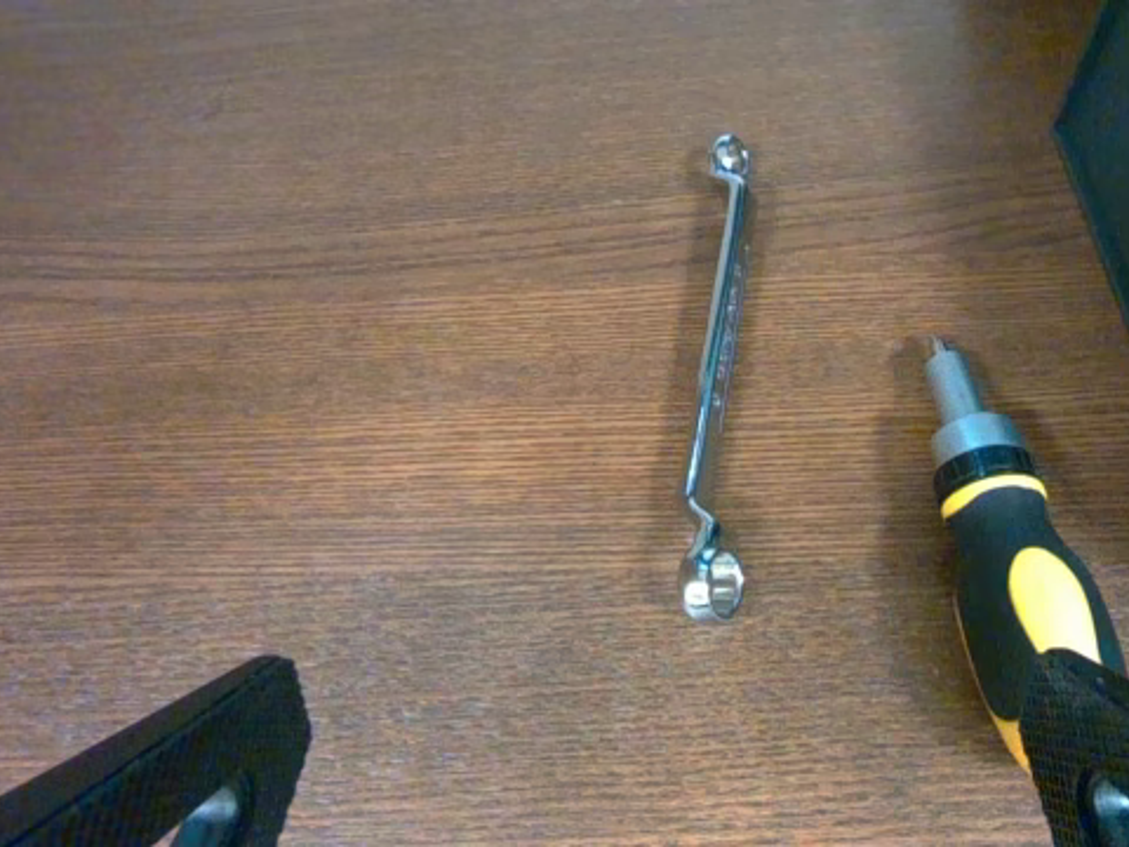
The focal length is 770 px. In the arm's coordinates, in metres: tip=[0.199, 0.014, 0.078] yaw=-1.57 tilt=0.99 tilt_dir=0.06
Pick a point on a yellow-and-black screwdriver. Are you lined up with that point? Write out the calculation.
Yellow-and-black screwdriver: pixel (1031, 608)
Going straight down, the gripper lands at: (697, 776)
Offset right in the picture ≈ 0.071 m
Offset up in the picture ≈ 0.029 m
Picture right, in the arm's axes = (cos(yaw), sin(yaw)) = (cos(-1.57), sin(-1.57)) = (0.001, -1.000)
Picture up, in the arm's axes = (-sin(yaw), cos(yaw)) = (1.000, 0.001)
Move = offset right · picture right + offset up · picture up = 0.071 · (0.001, -1.000) + 0.029 · (1.000, 0.001) = (0.029, -0.071) m
Target = tip + move = (0.199, 0.014) + (0.029, -0.071) = (0.228, -0.057) m
Distance to move = √(0.029² + (-0.071)²) = 0.077 m
Lined up (within 0.02 m)? 0.077 ≥ 0.02, so no
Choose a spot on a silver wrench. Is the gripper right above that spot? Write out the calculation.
Silver wrench: pixel (711, 579)
Going straight down, the gripper lands at: (697, 776)
Offset right in the picture ≈ 0.004 m
Offset up in the picture ≈ 0.046 m
Picture right, in the arm's axes = (cos(yaw), sin(yaw)) = (cos(-1.57), sin(-1.57)) = (0.001, -1.000)
Picture up, in the arm's axes = (-sin(yaw), cos(yaw)) = (1.000, 0.001)
Move = offset right · picture right + offset up · picture up = 0.004 · (0.001, -1.000) + 0.046 · (1.000, 0.001) = (0.046, -0.004) m
Target = tip + move = (0.199, 0.014) + (0.046, -0.004) = (0.245, 0.010) m
Distance to move = √(0.046² + (-0.004)²) = 0.046 m
Lined up (within 0.02 m)? 0.046 ≥ 0.02, so no
